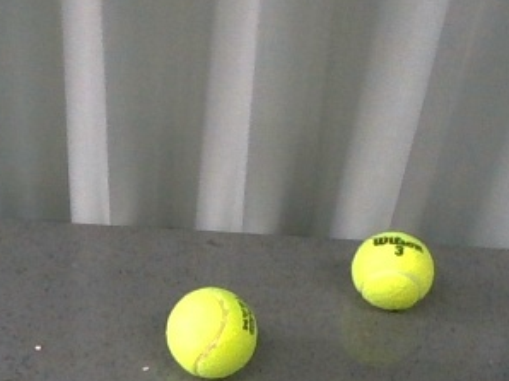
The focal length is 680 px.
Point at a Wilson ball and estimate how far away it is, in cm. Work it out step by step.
Position in the image: (209, 325)
Edges: (166, 333), (257, 333)
Size in pixels = 257 − 166 = 91 px
Physical size ≈ 6.6 cm
Depth = focal length × physical size / size in pixels = 680 × 6.6 / 91 = 49.3 cm
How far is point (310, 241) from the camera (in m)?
0.716
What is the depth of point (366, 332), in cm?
58.0
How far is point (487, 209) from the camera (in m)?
0.713
